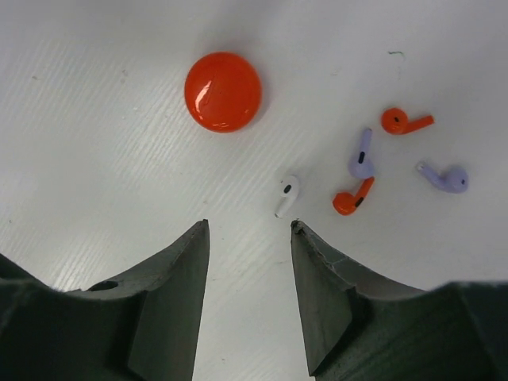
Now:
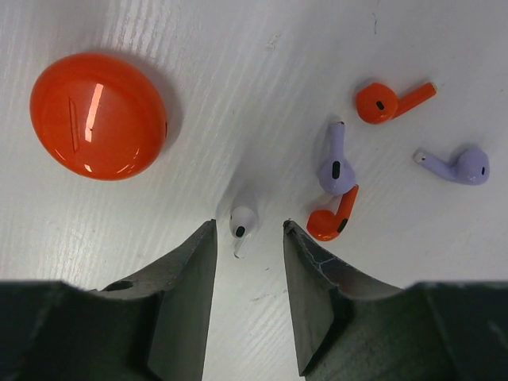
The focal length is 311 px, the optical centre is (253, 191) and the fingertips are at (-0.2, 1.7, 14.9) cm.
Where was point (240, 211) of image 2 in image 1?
[290, 177]
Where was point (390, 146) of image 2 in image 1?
[400, 154]
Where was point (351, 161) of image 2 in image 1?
[372, 159]
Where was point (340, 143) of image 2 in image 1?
[367, 141]
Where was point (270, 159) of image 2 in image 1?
[318, 145]
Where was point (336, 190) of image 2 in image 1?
[359, 175]
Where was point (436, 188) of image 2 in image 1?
[429, 193]
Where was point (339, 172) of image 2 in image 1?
[363, 160]
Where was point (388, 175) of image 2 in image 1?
[396, 176]
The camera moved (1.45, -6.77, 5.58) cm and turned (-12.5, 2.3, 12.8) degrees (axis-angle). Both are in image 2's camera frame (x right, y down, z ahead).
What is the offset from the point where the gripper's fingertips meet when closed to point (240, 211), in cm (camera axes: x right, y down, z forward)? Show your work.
Match in image 1: (290, 177)
Lens distortion: small
With the camera's turn undone = (290, 177) rotated by (12.5, -2.3, -12.8) degrees = (267, 101)
Parallax in y = 101 - 211 = -110 px
Pixels from centre = 101 - 191 = -90 px
Depth = (focal length * move down - pixels from centre * move ahead) / parallax = (311 * (-6.77) - (-90) * 5.58) / (-110) = (-2105.47 - (-502.2)) / (-110) = -1603.27 / (-110) = 14.6 cm
Right of the camera = (x - centre x) * depth / focal length = (240 - 253) * 14.6 / 311 = -0.6 cm
Down from the camera = (y - centre y) * depth / focal length = (211 - 191) * 14.6 / 311 = 0.9 cm
From the fingertips = (right, down, depth) - fingertips = (-0.6, 0.9, 14.6) - (-0.2, 1.7, 14.9) = (-0.4, -0.8, -0.3) cm
Would closing now pinch that exact spot? yes
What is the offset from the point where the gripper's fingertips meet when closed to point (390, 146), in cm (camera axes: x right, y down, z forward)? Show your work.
Match in image 1: (400, 154)
Lens distortion: small
With the camera's turn undone = (400, 154) rotated by (12.5, -2.3, -12.8) degrees = (374, 51)
Parallax in y = 51 - 146 = -95 px
Pixels from centre = 51 - 191 = -140 px
Depth = (focal length * move down - pixels from centre * move ahead) / parallax = (311 * (-6.77) - (-140) * 5.58) / (-95) = (-2105.47 - (-781.2)) / (-95) = -1324.27 / (-95) = 13.9 cm
Right of the camera = (x - centre x) * depth / focal length = (390 - 253) * 13.9 / 311 = 6.1 cm
Down from the camera = (y - centre y) * depth / focal length = (146 - 191) * 13.9 / 311 = -2.0 cm
From the fingertips = (right, down, depth) - fingertips = (6.1, -2.0, 13.9) - (-0.2, 1.7, 14.9) = (6.3, -3.7, -1.0) cm
Would closing now pinch that exact spot? no
